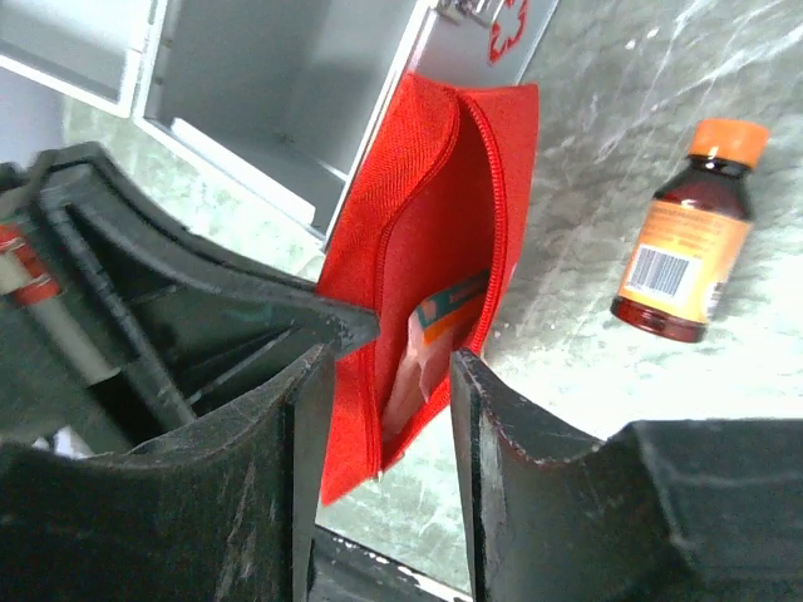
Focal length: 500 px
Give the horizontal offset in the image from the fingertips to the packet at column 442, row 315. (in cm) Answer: Right 1.7 centimeters
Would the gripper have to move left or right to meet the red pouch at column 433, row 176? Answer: Right
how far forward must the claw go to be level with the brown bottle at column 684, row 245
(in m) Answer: 0.075 meters
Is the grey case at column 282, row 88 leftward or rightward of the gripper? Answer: Left
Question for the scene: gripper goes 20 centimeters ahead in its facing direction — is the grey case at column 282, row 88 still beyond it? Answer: Yes
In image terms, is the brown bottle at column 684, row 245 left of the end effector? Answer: No
